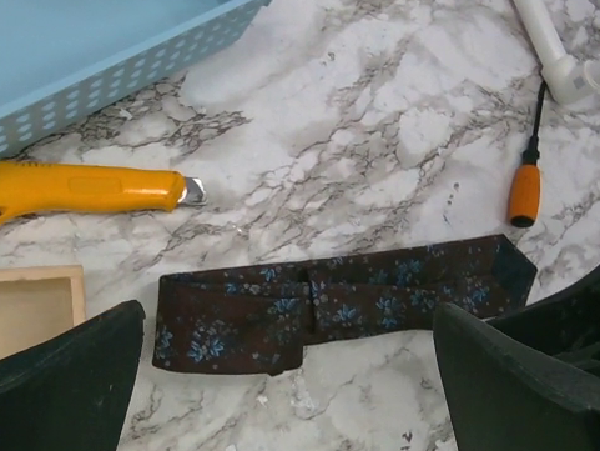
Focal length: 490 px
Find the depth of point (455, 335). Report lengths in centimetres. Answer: 12.5 cm.
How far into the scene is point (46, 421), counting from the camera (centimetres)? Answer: 9.3 cm.
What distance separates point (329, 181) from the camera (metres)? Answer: 0.407 m.
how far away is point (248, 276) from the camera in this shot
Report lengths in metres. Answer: 0.354 m.
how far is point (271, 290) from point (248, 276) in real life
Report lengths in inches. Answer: 0.8 in.
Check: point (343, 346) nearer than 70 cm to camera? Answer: Yes.
